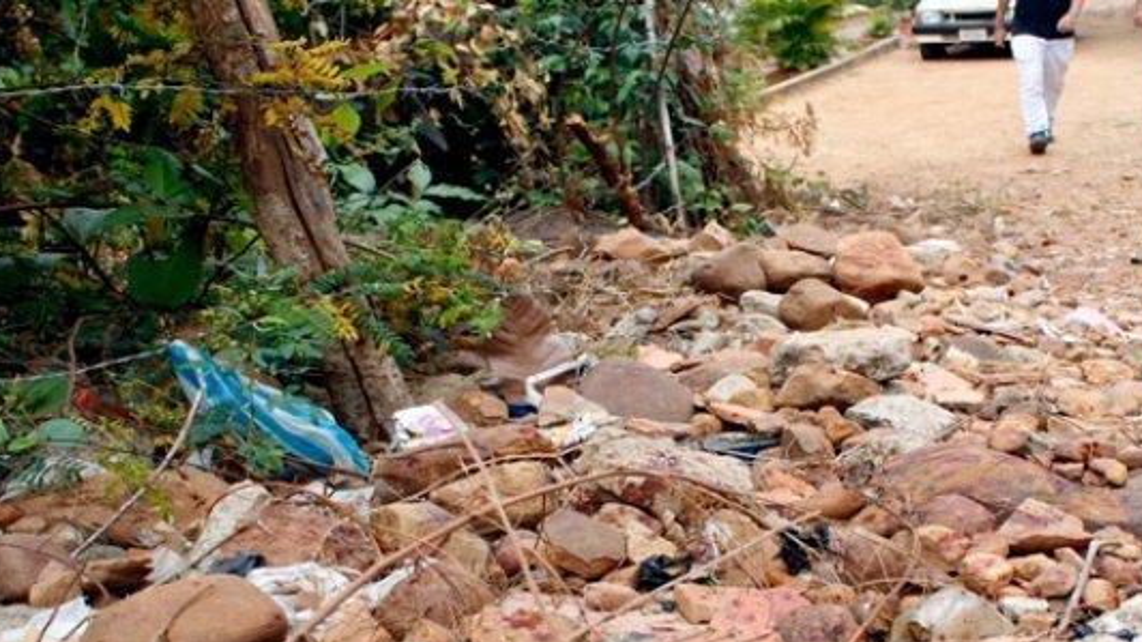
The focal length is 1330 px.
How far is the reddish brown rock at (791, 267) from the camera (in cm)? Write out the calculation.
Edges: (765, 276), (829, 261)
Actual span ≈ 22.8 cm
Span in the image = √((829 − 765)² + (276 − 261)²) = 66 px
Depth = focal length × actual span / span in the image = 1330 × 22.8 / 66 = 459.5 cm
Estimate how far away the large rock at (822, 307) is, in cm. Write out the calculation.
Edges: (782, 322), (863, 302)
Actual span ≈ 26.7 cm
Span in the image = √((863 − 782)² + (322 − 302)²) = 83 px
Depth = focal length × actual span / span in the image = 1330 × 26.7 / 83 = 427.8 cm
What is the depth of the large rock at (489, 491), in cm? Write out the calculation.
Edges: (432, 498), (553, 481)
Actual span ≈ 24.8 cm
Span in the image = √((553 − 432)² + (498 − 481)²) = 122 px
Depth = focal length × actual span / span in the image = 1330 × 24.8 / 122 = 270.4 cm
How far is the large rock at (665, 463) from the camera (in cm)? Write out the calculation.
Edges: (580, 452), (751, 501)
Actual span ≈ 37.7 cm
Span in the image = √((751 − 580)² + (501 − 452)²) = 178 px
Depth = focal length × actual span / span in the image = 1330 × 37.7 / 178 = 281.7 cm
